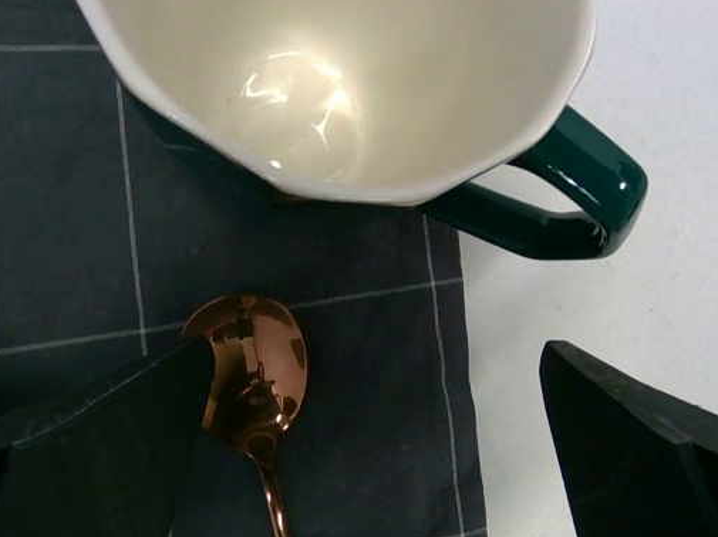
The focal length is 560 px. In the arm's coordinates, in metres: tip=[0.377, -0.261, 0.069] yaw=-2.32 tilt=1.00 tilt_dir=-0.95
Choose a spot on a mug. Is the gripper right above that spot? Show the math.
Mug: pixel (331, 67)
Where the gripper would land: (345, 349)
Offset right in the picture ≈ -0.009 m
Offset up in the picture ≈ 0.090 m
Picture right, in the arm's axes = (cos(yaw), sin(yaw)) = (cos(-2.32), sin(-2.32)) = (-0.681, -0.732)
Picture up, in the arm's axes = (-sin(yaw), cos(yaw)) = (0.732, -0.681)
Move = offset right · picture right + offset up · picture up = -0.009 · (-0.681, -0.732) + 0.090 · (0.732, -0.681) = (0.072, -0.055) m
Goal = tip + move = (0.377, -0.261) + (0.072, -0.055) = (0.449, -0.316) m
Distance to move = √(0.072² + (-0.055)²) = 0.091 m
Lined up (within 0.02 m)? 0.091 ≥ 0.02, so no
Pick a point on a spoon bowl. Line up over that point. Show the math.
Spoon bowl: pixel (249, 365)
Where the gripper would land: (345, 349)
Offset right in the picture ≈ -0.031 m
Offset up in the picture ≈ -0.005 m
Picture right, in the arm's axes = (cos(yaw), sin(yaw)) = (cos(-2.32), sin(-2.32)) = (-0.681, -0.732)
Picture up, in the arm's axes = (-sin(yaw), cos(yaw)) = (0.732, -0.681)
Move = offset right · picture right + offset up · picture up = -0.031 · (-0.681, -0.732) + (-0.005) · (0.732, -0.681) = (0.017, 0.026) m
Goal = tip + move = (0.377, -0.261) + (0.017, 0.026) = (0.394, -0.235) m
Distance to move = √(0.017² + 0.026²) = 0.031 m
Already lined up (within 0.02 m)? 0.031 ≥ 0.02, so no
